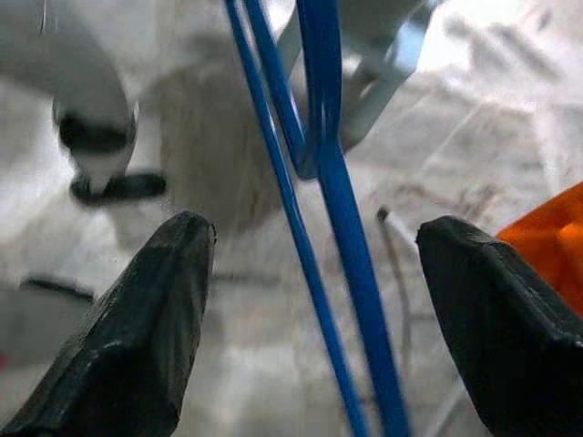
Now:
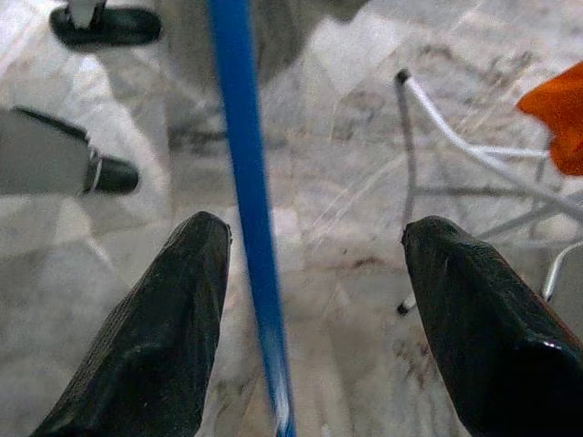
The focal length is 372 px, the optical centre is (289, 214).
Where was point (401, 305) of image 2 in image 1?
out of view
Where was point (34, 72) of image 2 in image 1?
[47, 230]
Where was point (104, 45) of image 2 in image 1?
[114, 201]
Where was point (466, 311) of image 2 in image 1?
on the gripper
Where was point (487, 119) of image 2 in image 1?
hidden
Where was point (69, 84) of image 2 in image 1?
[79, 238]
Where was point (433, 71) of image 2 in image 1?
[410, 205]
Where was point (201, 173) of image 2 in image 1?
hidden
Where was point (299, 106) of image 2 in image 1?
[290, 244]
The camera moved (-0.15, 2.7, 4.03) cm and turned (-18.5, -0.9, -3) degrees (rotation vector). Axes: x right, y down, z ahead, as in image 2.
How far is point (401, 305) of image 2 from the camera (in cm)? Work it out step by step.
In image 1: out of view, so can't triangulate
Estimated depth ≈ 91.1 cm
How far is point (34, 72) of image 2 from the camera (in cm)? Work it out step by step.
In image 1: (47, 230)
Lens distortion: small
Without the rotation = (47, 230) rotated by (18.5, 0.9, 3) degrees = (47, 94)
Shift in y = 94 − 72 = 22 px
Pixels from centre = 94 − 214 = -120 px
Depth = (focal length × move down − pixels from centre × move ahead) / shift = (372 × 2.7 − (-120) × 4.03) / 22 = (1004.4 − (-483.6)) / 22 = 1488 / 22 = 67.6 cm
